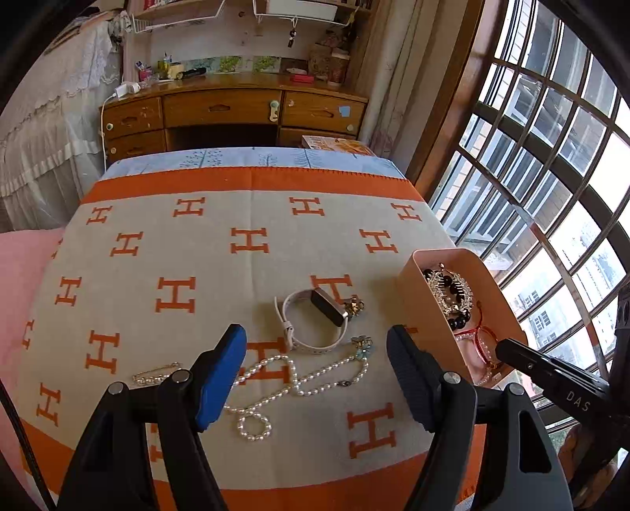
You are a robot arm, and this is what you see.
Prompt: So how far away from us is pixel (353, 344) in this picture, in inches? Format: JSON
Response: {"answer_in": 9}

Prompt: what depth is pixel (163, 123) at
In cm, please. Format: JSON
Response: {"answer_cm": 73}

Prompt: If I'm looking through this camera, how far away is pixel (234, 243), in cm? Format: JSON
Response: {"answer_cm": 28}

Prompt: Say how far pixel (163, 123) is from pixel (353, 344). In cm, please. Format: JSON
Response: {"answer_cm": 107}

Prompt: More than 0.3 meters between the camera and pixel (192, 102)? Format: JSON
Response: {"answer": true}

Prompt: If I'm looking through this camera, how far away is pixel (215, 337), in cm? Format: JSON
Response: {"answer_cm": 21}

